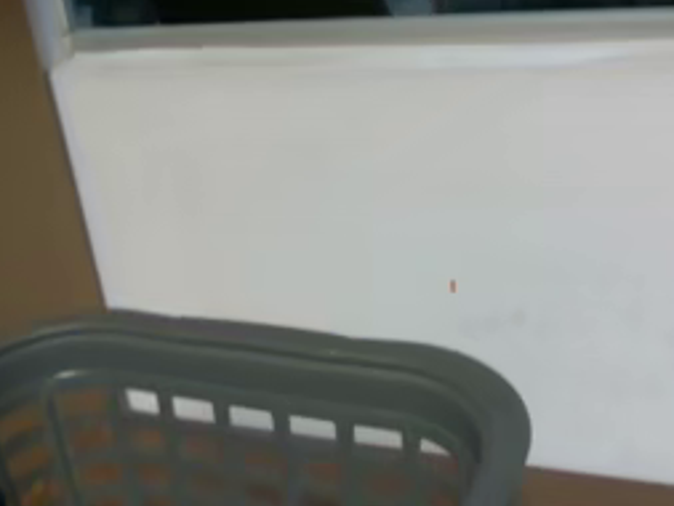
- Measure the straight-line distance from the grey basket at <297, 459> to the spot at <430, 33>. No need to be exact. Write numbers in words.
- Thirty-five centimetres.
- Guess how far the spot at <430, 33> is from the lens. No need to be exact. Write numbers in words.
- Sixty-four centimetres.
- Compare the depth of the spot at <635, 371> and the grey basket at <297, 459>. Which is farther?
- The spot at <635, 371>.
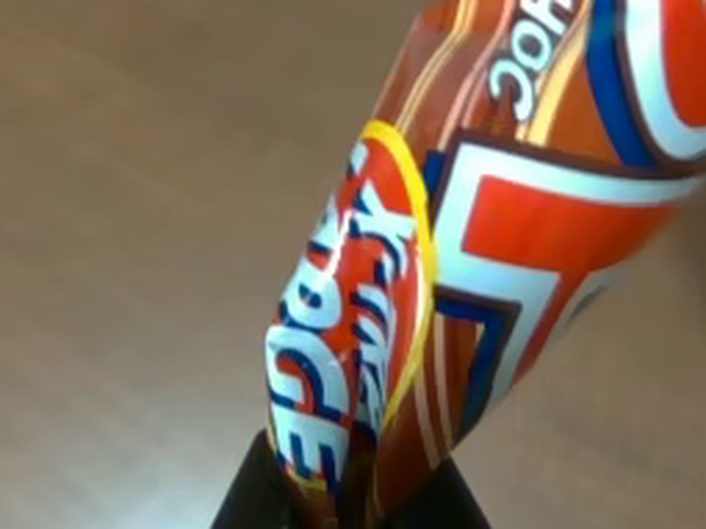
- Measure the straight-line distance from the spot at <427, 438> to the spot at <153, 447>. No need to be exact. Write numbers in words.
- Twenty centimetres.
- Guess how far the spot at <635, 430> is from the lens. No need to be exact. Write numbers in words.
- Twenty-four centimetres.
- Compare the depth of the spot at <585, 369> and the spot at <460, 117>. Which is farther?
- The spot at <585, 369>.
